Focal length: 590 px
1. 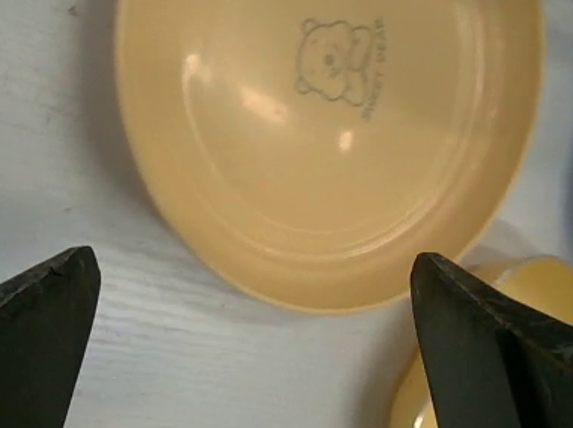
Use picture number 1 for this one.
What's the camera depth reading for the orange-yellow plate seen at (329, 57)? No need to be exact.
10 inches
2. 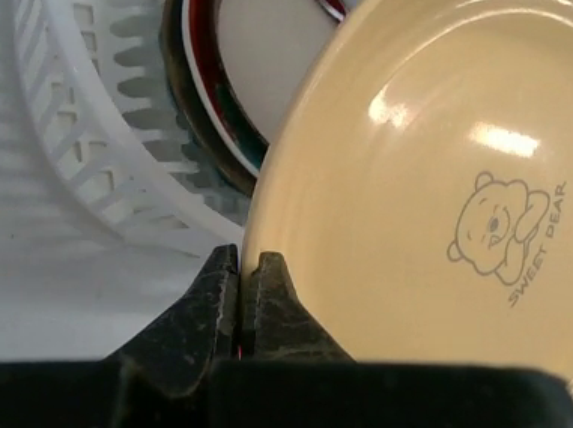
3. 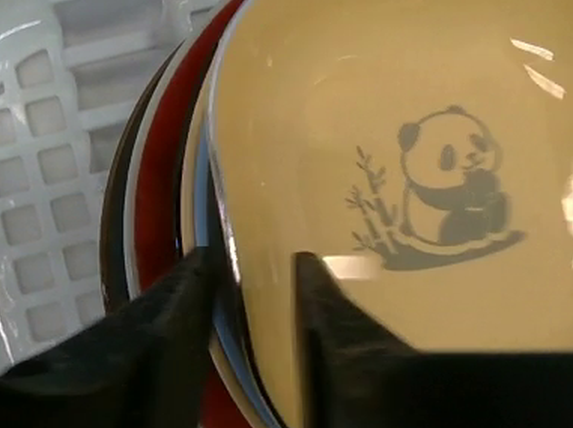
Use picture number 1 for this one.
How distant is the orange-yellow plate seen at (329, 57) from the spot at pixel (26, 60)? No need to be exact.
5 inches
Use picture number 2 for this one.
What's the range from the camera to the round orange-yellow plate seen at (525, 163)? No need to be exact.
7 inches
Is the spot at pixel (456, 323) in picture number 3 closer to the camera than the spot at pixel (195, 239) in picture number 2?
Yes
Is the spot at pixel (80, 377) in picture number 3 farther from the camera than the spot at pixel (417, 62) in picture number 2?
No
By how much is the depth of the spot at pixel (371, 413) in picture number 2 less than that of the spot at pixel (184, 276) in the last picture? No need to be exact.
3 inches
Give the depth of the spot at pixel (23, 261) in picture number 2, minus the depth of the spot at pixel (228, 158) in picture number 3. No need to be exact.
9 inches
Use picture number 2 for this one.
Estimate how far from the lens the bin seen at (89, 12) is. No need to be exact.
17 inches
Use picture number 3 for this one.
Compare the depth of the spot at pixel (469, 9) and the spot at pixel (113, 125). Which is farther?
The spot at pixel (113, 125)
